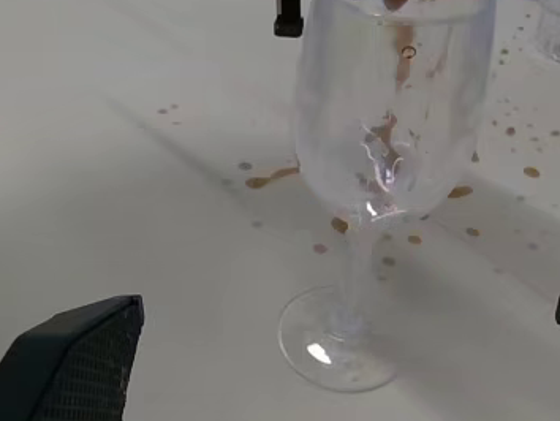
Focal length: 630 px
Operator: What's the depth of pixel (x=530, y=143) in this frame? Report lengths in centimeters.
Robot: about 46.4 cm
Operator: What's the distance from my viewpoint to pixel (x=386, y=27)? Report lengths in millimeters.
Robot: about 190 mm
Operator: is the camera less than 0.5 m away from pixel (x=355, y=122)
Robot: yes
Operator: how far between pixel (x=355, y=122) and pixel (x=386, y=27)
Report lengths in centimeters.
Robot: about 3.3 cm
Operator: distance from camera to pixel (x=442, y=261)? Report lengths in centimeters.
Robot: about 35.8 cm
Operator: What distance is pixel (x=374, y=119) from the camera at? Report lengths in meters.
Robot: about 0.206 m
